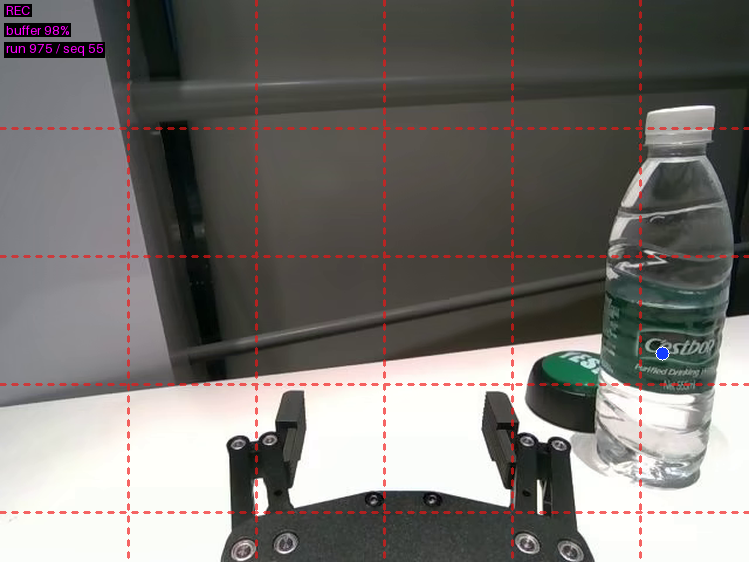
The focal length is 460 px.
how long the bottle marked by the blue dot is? 216 millimetres
